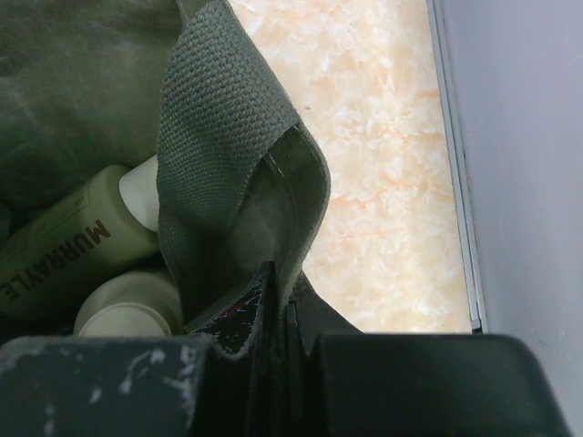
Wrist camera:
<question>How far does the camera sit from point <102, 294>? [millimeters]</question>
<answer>202 millimeters</answer>
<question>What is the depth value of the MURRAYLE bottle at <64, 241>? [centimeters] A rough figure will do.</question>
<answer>23 centimeters</answer>
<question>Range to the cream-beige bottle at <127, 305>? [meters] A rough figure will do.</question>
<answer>0.18 meters</answer>
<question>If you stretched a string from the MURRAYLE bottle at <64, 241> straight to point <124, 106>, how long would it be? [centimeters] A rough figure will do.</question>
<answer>10 centimeters</answer>
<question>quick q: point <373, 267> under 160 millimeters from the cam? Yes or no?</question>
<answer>no</answer>
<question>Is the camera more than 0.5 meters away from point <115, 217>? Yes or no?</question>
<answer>no</answer>
